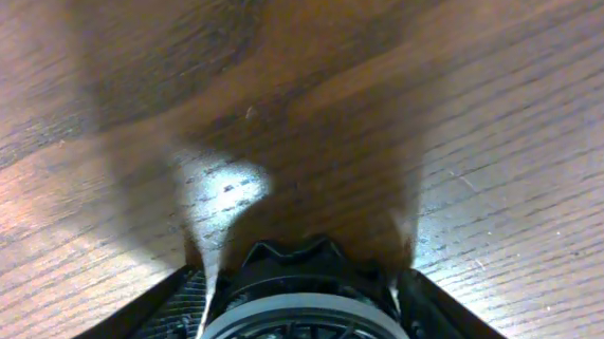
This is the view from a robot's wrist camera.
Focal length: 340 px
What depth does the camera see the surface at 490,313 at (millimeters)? 103 mm
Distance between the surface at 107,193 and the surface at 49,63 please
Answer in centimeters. 3.1 cm
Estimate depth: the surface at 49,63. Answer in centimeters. 6.7 cm
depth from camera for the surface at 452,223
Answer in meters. 0.087 m
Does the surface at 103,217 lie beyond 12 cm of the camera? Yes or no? no
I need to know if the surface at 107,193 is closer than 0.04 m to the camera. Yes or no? no
